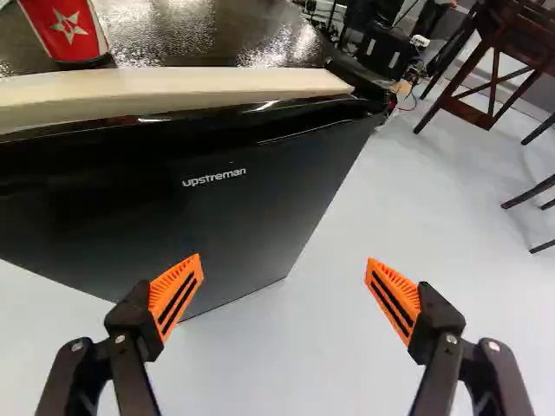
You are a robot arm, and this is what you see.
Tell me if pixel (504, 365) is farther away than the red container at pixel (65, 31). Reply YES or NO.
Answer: NO
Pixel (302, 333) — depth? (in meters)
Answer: 0.813 m
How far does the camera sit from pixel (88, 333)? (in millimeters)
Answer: 690 mm
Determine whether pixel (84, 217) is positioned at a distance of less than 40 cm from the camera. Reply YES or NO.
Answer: YES
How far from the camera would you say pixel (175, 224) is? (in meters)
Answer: 0.293 m
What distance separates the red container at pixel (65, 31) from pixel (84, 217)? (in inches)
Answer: 7.1 in
